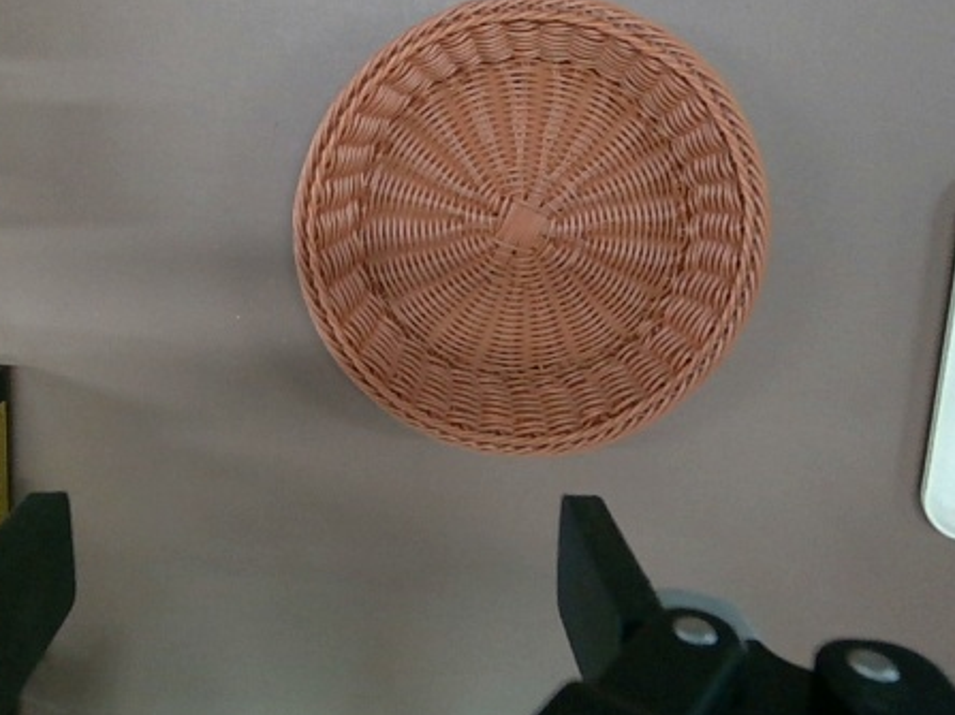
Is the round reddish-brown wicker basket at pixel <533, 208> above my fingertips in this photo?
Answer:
Yes.
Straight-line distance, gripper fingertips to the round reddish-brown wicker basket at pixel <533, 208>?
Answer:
The gap is 41.9 centimetres.
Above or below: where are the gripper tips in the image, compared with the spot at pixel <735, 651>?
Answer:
The gripper tips appear above the spot at pixel <735, 651> in the image.
